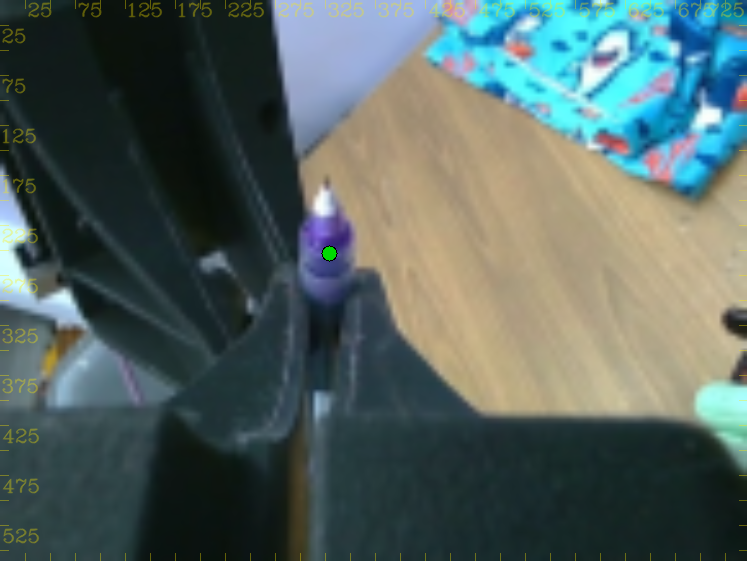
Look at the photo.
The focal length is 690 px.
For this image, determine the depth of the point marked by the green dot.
11.6cm
